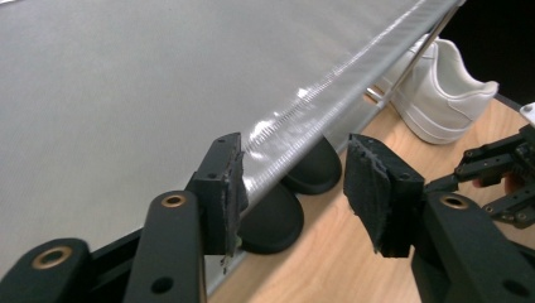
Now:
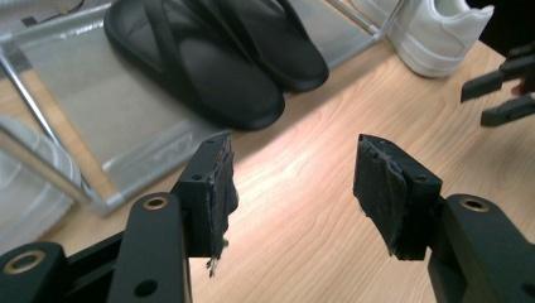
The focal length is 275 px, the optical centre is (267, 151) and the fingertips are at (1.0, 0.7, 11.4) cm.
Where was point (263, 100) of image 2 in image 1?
[283, 219]
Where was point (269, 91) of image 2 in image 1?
[289, 209]
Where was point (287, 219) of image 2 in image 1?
out of view
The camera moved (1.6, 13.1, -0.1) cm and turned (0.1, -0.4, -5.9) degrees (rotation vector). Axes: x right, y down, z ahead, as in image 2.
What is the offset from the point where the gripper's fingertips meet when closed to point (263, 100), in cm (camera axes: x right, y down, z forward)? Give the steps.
Same point in image 1: (283, 219)
Lens distortion: small
Without the rotation = (283, 219) rotated by (-0.1, 0.4, 5.9) degrees = (278, 221)
Shift in y = 221 - 100 = 121 px
Pixels from centre = 221 - 151 = 70 px
Depth = (focal length * move down - pixels from centre * move ahead) / shift = (275 * 13.1 - 70 * (-0.1)) / 121 = (3602.5 - (-7)) / 121 = 3609.5 / 121 = 29.8 cm
Right of the camera = (x - centre x) * depth / focal length = (263 - 267) * 29.8 / 275 = -0.4 cm
Down from the camera = (y - centre y) * depth / focal length = (100 - 151) * 29.8 / 275 = -5.5 cm
Offset = (right, down, depth) - fingertips = (-0.4, -5.5, 29.8) - (1.0, 0.7, 11.4) = (-1.4, -6.2, 18.4) cm
Between the fingers? no
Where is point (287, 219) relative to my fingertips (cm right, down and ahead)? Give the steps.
Same point in image 1: out of view, so can't triangulate
Depth by eye ~ 27.9 cm
Right of the camera = (x - centre x) * depth / focal length = (287 - 267) * 27.9 / 275 = 2.0 cm
Down from the camera = (y - centre y) * depth / focal length = (219 - 151) * 27.9 / 275 = 6.9 cm
Offset = (right, down, depth) - fingertips = (2.0, 6.9, 27.9) - (1.0, 0.7, 11.4) = (1.0, 6.2, 16.5) cm
Between the fingers? no
